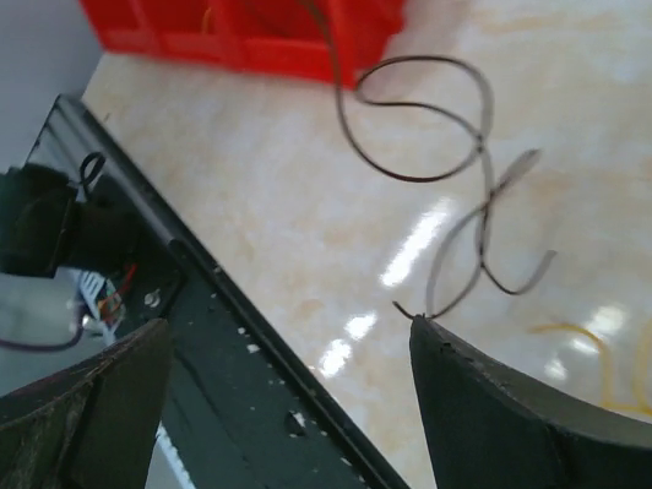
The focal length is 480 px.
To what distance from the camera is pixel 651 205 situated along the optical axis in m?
0.233

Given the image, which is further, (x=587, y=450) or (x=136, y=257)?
(x=136, y=257)

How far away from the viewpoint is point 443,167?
0.298m

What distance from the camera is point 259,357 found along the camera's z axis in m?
0.349

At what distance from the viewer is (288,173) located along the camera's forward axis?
1.217ft

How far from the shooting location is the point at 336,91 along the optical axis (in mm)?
361

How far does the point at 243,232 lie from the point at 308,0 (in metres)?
0.191

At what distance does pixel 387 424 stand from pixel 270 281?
13.5 cm

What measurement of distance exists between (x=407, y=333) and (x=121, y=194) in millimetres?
349

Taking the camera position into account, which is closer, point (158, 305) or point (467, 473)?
point (467, 473)

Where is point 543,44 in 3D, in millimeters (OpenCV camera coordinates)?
(122, -112, 279)

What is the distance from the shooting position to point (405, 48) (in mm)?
333

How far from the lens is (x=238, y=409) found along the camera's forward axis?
0.346 m

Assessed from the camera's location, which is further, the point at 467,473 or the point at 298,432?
the point at 298,432

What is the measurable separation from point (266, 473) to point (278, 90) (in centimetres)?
29.3

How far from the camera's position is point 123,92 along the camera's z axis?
0.547 meters

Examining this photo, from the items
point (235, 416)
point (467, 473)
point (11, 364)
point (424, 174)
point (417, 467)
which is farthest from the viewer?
point (11, 364)

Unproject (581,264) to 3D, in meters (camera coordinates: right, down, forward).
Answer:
(0.127, 0.010, 0.244)

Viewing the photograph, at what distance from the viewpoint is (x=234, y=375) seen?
0.356 metres

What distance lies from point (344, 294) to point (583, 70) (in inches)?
7.32

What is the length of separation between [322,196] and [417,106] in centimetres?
8.8

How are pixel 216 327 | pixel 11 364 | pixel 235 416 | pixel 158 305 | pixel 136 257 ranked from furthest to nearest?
1. pixel 11 364
2. pixel 136 257
3. pixel 158 305
4. pixel 216 327
5. pixel 235 416

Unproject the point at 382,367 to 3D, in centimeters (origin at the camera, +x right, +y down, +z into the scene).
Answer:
(3.5, 7.5, 29.3)
